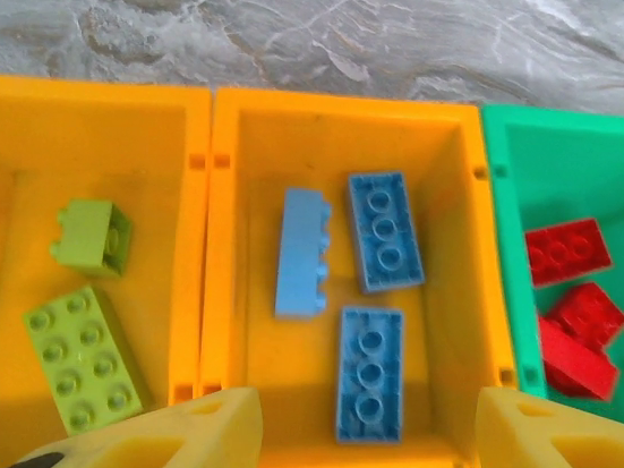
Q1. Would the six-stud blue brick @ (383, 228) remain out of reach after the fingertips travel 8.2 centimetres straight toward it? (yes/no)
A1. Yes

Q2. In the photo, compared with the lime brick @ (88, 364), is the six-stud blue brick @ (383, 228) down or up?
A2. Up

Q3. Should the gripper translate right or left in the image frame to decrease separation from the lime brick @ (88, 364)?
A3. Left

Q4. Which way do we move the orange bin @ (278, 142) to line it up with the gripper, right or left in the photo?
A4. Right

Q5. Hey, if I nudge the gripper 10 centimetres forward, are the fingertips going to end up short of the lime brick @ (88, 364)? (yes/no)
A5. No

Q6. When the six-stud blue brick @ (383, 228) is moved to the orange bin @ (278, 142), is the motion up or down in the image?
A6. Up

